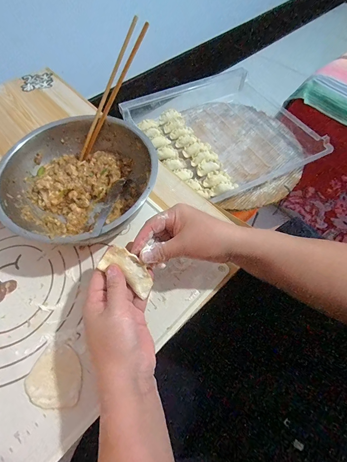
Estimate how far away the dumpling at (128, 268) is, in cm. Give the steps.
Endpoints: (103, 253), (152, 287)
Real size ≈ 6.8 cm
Size in the image = √((152 − 103)² + (287 − 253)²) = 60 px
Focal length ≈ 250 px
Distance = focal length × real size ÷ size in the image = 250 × 6.8 ÷ 60 = 28.3 cm
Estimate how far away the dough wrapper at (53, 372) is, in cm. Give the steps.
Endpoints: (53, 343), (53, 409)
Real size ≈ 7.6 cm
Size in the image = 409 − 343 = 66 px
Distance = focal length × real size ÷ size in the image = 250 × 7.6 ÷ 66 = 28.8 cm
